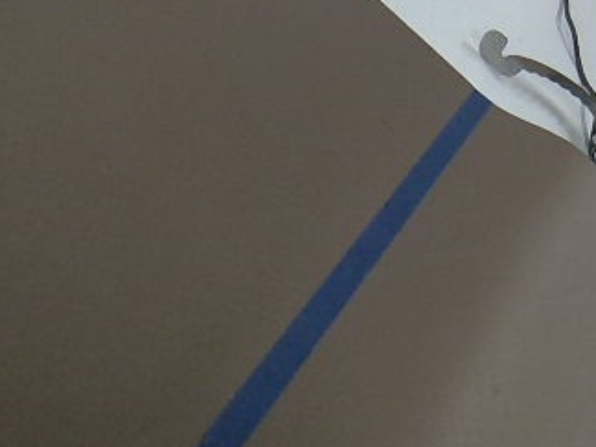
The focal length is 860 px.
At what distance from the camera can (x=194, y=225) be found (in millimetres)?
263

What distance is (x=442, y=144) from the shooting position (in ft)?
1.113

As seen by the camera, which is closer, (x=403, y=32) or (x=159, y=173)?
(x=159, y=173)

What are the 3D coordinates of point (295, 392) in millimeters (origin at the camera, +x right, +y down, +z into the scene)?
(-1, 49, 246)

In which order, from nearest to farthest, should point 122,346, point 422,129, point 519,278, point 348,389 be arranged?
1. point 122,346
2. point 348,389
3. point 519,278
4. point 422,129

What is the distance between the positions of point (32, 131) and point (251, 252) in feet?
0.233

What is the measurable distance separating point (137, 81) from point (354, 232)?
0.279ft

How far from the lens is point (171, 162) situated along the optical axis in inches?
10.76

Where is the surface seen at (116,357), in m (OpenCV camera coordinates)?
(-0.047, 0.035, 0.229)

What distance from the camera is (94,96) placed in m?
0.274

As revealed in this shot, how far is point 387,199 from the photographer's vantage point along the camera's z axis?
307mm

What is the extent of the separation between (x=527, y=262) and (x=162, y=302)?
0.149m

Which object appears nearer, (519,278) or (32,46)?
(32,46)

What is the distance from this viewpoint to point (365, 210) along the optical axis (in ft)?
0.983

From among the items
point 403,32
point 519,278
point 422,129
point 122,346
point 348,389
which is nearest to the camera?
point 122,346

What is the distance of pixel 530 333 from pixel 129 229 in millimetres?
147

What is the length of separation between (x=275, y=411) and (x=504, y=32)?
17.69 inches

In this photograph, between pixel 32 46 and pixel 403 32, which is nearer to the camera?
pixel 32 46

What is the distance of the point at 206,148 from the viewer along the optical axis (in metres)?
0.283

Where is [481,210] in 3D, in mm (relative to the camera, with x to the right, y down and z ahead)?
(71, -5, 327)

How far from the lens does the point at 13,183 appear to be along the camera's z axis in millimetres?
245

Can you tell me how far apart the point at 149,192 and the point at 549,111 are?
39.7cm

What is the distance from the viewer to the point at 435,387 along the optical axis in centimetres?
27.0
